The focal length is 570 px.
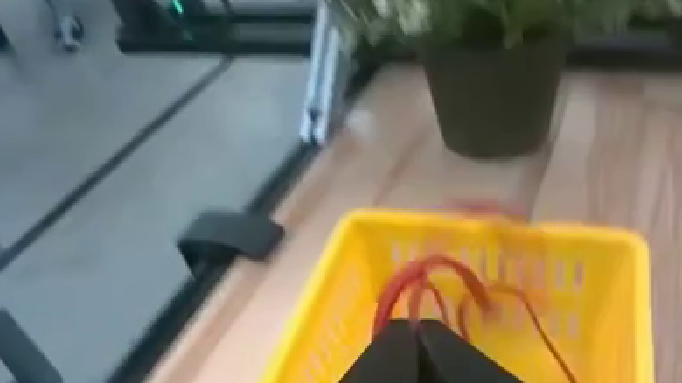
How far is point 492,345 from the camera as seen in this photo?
0.226 metres

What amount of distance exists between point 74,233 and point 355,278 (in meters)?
1.668

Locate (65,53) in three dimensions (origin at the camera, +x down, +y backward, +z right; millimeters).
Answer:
(-678, -2926, -1363)

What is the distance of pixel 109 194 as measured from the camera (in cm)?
181.9

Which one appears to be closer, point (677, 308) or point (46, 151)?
point (677, 308)

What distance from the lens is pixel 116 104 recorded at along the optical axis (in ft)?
7.694

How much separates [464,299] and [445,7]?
0.119 m

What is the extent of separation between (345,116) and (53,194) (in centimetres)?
175.8

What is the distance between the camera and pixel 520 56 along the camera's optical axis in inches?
10.81

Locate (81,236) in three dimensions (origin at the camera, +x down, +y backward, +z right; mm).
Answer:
(135, -1669, -754)

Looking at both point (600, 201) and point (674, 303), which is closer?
point (674, 303)

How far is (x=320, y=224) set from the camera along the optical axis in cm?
31.7

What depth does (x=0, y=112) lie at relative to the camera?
2.505 meters

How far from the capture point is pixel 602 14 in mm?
227

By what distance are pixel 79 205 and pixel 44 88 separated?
1.086 m

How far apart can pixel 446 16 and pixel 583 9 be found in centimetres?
5.4

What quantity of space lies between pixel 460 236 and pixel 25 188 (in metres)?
2.059

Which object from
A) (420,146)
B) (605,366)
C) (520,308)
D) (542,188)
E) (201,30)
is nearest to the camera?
(605,366)

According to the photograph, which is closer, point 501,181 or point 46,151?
point 501,181

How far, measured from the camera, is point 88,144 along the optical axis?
2.119 m

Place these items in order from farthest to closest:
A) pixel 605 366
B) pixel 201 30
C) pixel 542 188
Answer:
pixel 201 30 → pixel 542 188 → pixel 605 366

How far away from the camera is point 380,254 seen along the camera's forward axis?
231 millimetres

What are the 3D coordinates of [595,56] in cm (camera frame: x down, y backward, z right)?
(-9.0, -38.4, 17.1)
